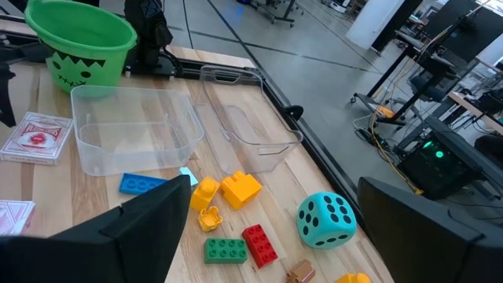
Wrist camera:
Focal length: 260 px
<question>Would pushing the cyan die near (325, 215) to the left, as seen from the camera, move it toward the blue brick near (137, 184)?</question>
<answer>Yes</answer>
<question>In normalised coordinates running from -1 at the left edge to +1 at the right edge, is the blue brick near (137, 184)'s horizontal coordinate negative or positive?</question>
<answer>Negative</answer>
<question>Viewed from the camera, which direction does the orange brick near (240, 185) move if it trades places with the cyan die near (325, 215): left or right?</question>
<answer>Right</answer>
